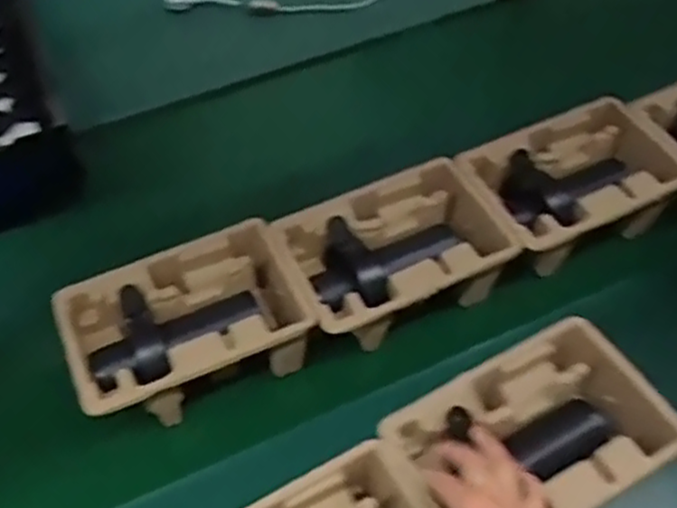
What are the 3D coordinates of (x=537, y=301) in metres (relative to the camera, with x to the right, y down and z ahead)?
(0.232, 0.055, 0.859)

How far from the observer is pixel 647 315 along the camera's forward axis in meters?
0.825

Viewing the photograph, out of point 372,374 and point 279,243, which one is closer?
point 279,243

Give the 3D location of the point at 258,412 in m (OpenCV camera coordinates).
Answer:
(-0.087, 0.173, 0.784)

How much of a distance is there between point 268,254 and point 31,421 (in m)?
0.382

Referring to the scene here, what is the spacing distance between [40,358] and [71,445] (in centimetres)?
11.2

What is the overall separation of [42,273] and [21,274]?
24 millimetres

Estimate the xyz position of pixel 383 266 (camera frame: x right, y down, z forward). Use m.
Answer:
(0.045, 0.012, 0.735)

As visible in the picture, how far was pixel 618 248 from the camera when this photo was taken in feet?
2.646

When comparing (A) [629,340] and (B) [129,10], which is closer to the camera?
(A) [629,340]

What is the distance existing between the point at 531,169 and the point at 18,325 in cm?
63.2

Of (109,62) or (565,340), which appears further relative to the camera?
(109,62)

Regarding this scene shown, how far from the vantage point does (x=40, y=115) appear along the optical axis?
2.921 feet

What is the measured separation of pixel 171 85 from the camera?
1.160m

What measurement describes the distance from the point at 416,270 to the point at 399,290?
2.6 cm

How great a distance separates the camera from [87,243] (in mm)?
897

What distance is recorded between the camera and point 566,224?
2.504 feet

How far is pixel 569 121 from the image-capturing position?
837 millimetres

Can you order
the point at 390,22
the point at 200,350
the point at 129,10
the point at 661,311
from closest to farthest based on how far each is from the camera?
1. the point at 200,350
2. the point at 661,311
3. the point at 129,10
4. the point at 390,22

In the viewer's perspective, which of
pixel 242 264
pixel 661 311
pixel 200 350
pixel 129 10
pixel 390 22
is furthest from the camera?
pixel 390 22

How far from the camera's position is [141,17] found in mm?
1090

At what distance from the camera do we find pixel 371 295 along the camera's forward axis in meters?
0.725

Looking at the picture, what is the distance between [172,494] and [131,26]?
715 mm
